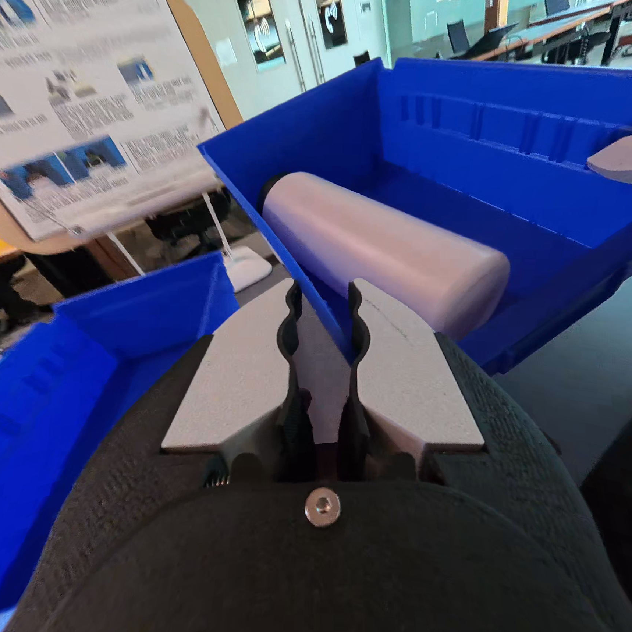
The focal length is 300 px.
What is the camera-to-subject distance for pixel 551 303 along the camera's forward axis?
0.130 metres

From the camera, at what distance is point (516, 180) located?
0.225m

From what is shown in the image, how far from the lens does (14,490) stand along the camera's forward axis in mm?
266

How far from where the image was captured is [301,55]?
13.250 feet

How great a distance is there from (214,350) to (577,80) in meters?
0.253

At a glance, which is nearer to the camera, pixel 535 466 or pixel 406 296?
pixel 535 466

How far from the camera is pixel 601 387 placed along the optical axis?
0.218 m

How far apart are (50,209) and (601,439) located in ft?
1.910

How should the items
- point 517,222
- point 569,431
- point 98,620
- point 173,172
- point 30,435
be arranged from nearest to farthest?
point 98,620, point 569,431, point 517,222, point 30,435, point 173,172

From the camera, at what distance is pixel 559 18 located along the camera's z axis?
2770 millimetres

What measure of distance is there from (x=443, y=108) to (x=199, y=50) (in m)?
0.354

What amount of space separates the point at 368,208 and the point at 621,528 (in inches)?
8.69

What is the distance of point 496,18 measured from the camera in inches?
124.50

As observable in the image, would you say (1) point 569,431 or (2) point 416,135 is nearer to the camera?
(1) point 569,431

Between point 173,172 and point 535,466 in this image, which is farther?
point 173,172

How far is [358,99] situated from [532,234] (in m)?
0.225

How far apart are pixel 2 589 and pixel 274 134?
0.432 metres

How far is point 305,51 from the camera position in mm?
4047

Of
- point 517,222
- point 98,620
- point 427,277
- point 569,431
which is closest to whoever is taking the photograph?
point 98,620

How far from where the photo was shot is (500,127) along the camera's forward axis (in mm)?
217

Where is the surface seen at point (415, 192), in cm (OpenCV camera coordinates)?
(10.4, -13.0, 29.9)

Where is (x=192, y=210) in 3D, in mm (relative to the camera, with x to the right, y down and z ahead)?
(-655, -563, 1569)

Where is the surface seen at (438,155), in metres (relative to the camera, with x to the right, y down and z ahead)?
(0.120, -0.159, 0.280)
